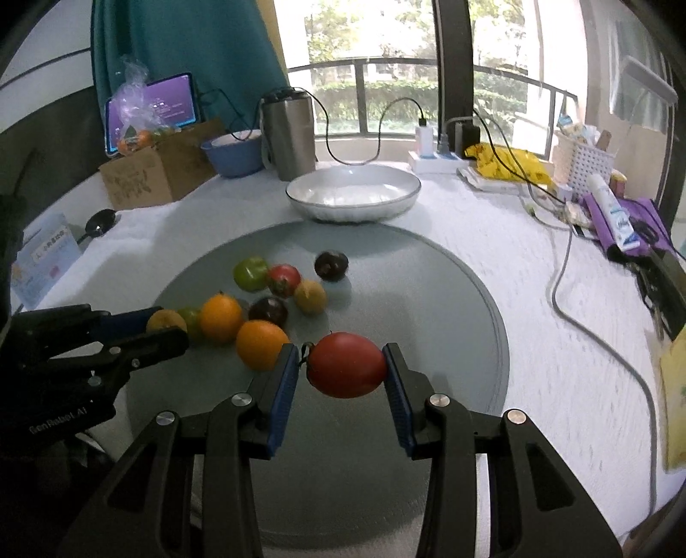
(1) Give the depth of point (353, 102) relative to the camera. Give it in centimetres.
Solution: 164.7 cm
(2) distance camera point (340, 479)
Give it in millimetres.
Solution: 107 mm
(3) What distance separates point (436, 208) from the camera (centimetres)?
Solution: 32.2 cm
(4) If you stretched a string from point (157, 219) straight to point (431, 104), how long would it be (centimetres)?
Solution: 195.0 cm
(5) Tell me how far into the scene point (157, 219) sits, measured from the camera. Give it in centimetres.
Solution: 39.0 cm
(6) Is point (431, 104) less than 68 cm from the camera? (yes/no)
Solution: No
